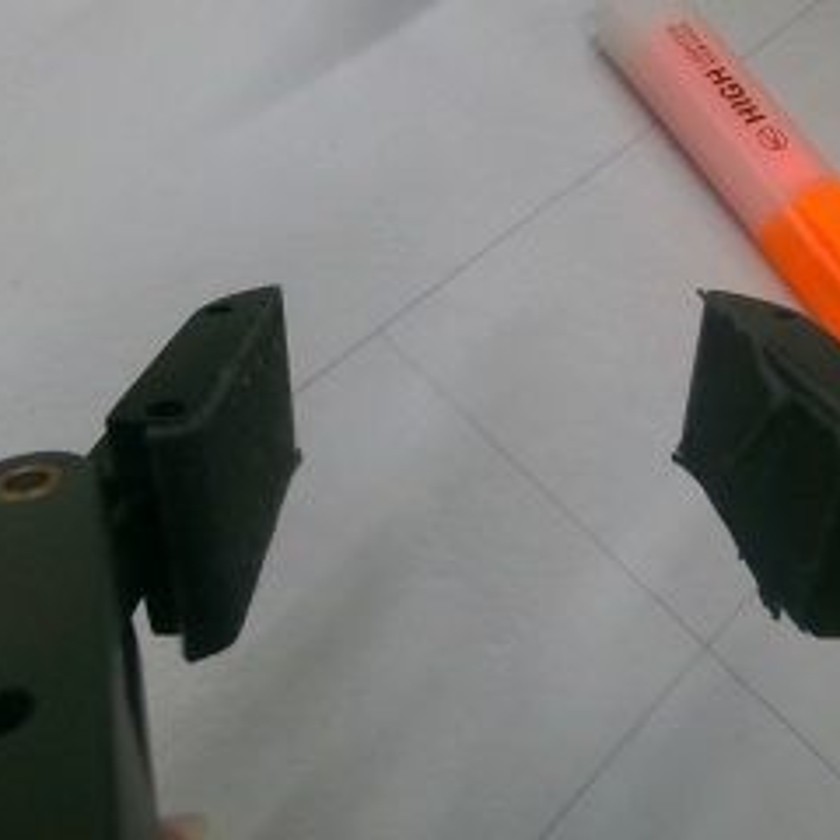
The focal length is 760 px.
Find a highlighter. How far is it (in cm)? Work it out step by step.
Location: (771, 166)
Edges: (725, 205), (801, 138)
Apparent size = sqrt((801 - 725)^2 + (205 - 138)^2) = 101 px
Real size ≈ 2.3 cm
Depth = focal length * real size / apparent size = 760 * 2.3 / 101 = 17.3 cm
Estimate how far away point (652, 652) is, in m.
0.140
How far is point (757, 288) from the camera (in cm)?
17.7
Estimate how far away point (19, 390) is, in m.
0.157
